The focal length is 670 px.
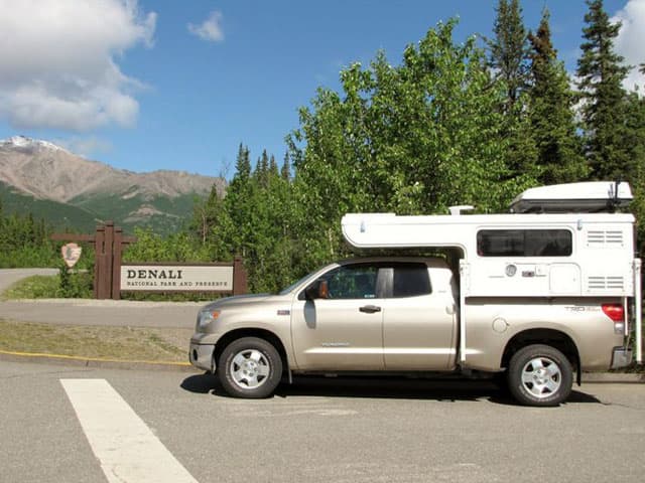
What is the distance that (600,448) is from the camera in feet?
20.2

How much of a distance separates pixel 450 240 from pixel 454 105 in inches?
418

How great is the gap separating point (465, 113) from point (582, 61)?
88.0ft

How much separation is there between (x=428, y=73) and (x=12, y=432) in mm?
15434

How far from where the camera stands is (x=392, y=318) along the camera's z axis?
26.7 feet

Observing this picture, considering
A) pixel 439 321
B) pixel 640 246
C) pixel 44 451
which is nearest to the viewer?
pixel 44 451

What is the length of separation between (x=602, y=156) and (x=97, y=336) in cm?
3534

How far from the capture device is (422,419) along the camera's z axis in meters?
7.38

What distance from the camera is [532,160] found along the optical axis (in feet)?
124

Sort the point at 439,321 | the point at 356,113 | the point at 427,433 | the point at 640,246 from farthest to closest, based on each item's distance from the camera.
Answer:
the point at 356,113
the point at 640,246
the point at 439,321
the point at 427,433

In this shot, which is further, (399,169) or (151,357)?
(399,169)

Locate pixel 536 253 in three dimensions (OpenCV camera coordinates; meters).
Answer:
(2.62, 0.14, 8.16)

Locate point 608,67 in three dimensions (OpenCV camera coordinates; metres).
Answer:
(17.41, -10.59, 40.69)

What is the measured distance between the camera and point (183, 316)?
1672cm

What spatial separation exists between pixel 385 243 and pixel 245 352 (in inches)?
87.5

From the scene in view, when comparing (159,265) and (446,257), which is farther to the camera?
(159,265)

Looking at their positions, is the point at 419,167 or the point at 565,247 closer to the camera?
the point at 565,247

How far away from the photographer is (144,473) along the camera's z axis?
16.8 ft

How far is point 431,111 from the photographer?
18438 millimetres

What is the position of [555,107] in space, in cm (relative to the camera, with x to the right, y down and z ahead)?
(1387, -800, 3969)

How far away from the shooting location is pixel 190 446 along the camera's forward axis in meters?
5.95

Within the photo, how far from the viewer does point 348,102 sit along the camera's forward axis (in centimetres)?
2183

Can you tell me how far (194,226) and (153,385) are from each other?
2071 inches
